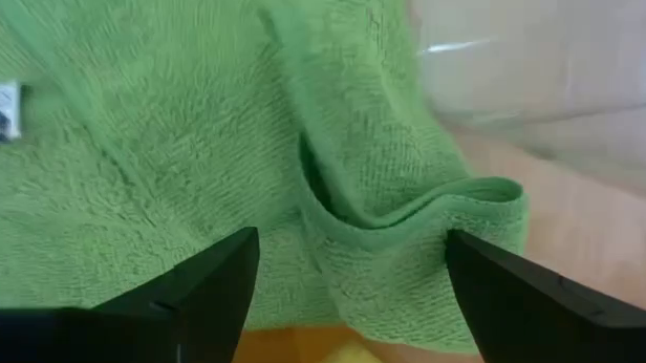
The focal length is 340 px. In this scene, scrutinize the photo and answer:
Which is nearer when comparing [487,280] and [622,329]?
[622,329]

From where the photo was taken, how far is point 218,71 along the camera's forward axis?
4.27 inches

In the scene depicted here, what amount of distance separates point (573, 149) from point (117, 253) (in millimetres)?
170

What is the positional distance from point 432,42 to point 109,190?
0.119 metres

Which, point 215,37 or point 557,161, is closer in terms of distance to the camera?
point 215,37

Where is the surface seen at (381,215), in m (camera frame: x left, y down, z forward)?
(-0.018, 0.011, 0.107)

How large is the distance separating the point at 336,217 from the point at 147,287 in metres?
0.057

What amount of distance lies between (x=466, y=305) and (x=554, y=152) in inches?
2.99

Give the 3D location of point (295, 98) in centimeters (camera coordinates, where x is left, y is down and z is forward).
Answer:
(0.9, -2.6, 10.6)

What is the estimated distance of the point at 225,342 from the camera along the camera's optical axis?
0.259 feet

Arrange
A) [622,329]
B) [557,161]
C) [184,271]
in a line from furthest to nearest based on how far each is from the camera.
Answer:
[557,161]
[184,271]
[622,329]

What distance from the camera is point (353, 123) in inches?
4.09

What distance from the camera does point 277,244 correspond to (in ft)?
0.403

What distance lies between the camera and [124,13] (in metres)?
0.101

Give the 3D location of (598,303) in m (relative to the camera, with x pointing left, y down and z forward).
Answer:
(-0.050, 0.022, 0.061)

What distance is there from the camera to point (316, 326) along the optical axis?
132 mm

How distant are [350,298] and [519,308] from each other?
0.052 m

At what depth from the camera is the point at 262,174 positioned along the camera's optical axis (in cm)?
11.5

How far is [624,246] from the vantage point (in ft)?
0.453

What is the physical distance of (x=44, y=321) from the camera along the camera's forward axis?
34 mm

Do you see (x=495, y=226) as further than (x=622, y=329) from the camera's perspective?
Yes

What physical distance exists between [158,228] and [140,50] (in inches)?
2.25

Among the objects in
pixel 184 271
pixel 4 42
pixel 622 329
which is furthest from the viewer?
pixel 4 42
